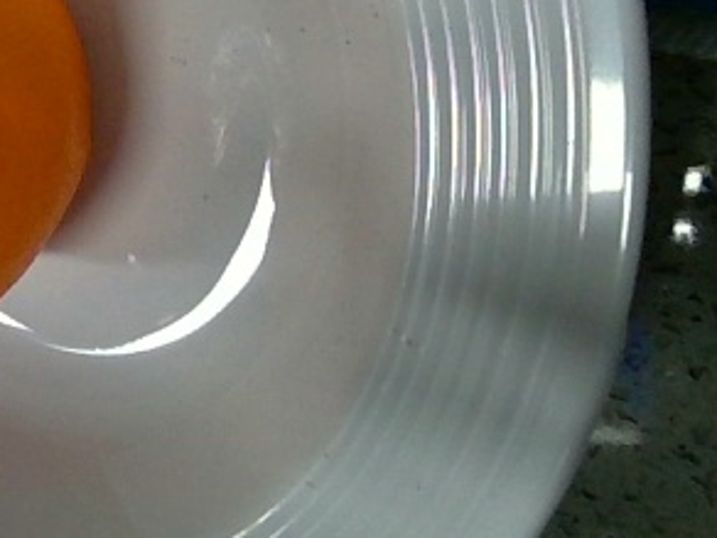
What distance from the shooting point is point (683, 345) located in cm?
15.1

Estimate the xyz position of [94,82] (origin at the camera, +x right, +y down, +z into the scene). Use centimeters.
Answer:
(-4.6, -3.3, 16.7)

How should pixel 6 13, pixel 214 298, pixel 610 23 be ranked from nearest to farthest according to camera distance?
pixel 610 23, pixel 6 13, pixel 214 298

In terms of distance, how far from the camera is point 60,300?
183mm

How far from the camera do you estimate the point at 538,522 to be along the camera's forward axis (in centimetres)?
12.7

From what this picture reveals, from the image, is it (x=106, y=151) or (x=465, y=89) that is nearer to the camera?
(x=465, y=89)

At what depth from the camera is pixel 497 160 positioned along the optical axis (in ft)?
0.390

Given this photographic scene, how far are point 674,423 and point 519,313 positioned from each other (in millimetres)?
47

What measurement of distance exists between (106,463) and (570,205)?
0.100 m

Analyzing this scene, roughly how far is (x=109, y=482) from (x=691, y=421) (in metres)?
0.097

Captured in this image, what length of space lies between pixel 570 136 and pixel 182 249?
79mm

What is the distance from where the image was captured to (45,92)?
0.146m

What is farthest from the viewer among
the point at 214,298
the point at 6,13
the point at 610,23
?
the point at 214,298

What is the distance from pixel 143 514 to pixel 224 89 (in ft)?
0.239

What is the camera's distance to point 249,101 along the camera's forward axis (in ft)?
0.508

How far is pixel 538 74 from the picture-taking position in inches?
4.44

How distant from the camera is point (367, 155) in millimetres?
139

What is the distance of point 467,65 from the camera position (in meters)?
0.117

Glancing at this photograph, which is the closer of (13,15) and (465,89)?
(465,89)

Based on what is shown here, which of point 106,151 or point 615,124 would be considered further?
point 106,151

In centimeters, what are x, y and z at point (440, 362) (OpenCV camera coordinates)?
(1.1, 1.2, 13.1)

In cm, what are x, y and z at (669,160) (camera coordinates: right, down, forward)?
(4.4, -1.6, 14.3)

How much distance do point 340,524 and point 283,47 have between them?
7.1 centimetres
